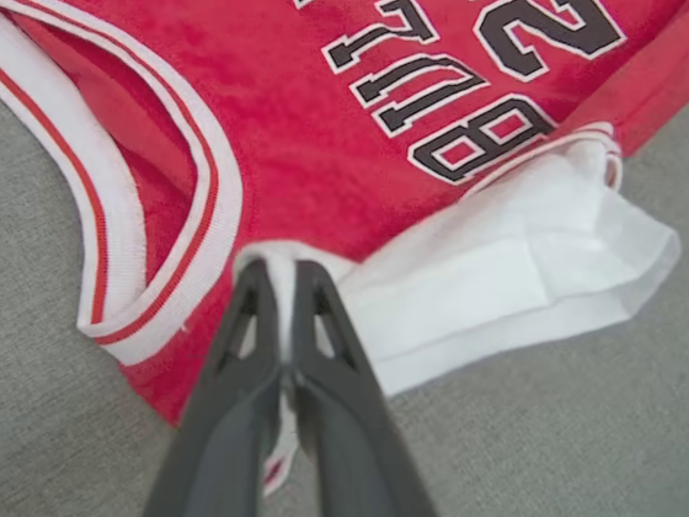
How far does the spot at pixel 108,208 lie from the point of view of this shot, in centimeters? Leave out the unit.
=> 20.5
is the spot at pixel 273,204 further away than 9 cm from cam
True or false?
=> True.
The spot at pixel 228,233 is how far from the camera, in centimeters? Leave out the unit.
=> 20.9
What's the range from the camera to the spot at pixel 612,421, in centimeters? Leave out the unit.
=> 25.7
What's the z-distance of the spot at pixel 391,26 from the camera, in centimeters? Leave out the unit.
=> 26.3
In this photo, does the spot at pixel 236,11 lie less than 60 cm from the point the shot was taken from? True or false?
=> True.
